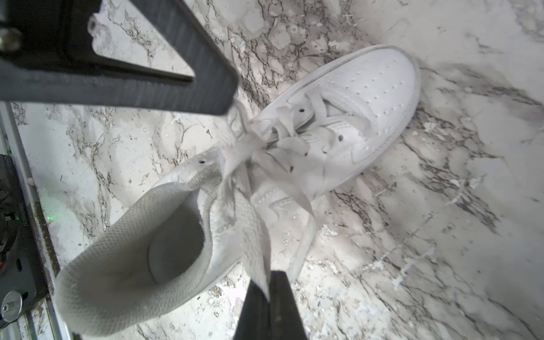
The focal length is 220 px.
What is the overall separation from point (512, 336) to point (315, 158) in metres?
0.188

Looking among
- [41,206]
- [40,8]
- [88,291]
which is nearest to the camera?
[40,8]

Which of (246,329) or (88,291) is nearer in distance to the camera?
(246,329)

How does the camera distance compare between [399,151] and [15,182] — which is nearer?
[399,151]

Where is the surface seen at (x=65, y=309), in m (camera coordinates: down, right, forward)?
(0.068, -0.109, 0.114)

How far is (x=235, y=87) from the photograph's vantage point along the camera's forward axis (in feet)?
0.251

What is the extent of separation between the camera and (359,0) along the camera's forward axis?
239 millimetres

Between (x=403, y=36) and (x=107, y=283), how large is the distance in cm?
31.4

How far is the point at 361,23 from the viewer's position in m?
0.234

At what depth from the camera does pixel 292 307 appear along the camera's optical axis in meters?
0.075

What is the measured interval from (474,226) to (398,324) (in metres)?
0.094

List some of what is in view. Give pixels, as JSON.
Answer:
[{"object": "lace", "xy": [245, 225]}]

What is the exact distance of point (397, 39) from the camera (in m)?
0.223

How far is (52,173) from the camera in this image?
280 millimetres

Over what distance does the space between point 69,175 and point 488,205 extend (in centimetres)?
44.4

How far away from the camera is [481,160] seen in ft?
0.631

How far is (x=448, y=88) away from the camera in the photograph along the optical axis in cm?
20.7

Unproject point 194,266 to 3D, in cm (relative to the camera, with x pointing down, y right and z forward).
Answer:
(5.5, -4.8, 13.5)
